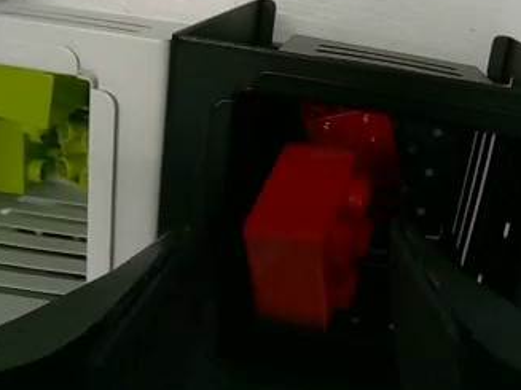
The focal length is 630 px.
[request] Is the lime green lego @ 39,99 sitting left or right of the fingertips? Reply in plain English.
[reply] I'd say left.
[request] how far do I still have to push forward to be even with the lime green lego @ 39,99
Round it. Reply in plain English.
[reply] Looks like 6 cm.
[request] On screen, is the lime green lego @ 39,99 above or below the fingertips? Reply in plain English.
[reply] In the frame, the lime green lego @ 39,99 is above the fingertips.
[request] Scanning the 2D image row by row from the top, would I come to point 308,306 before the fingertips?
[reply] No.
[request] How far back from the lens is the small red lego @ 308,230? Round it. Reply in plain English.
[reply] Its depth is about 15 cm.
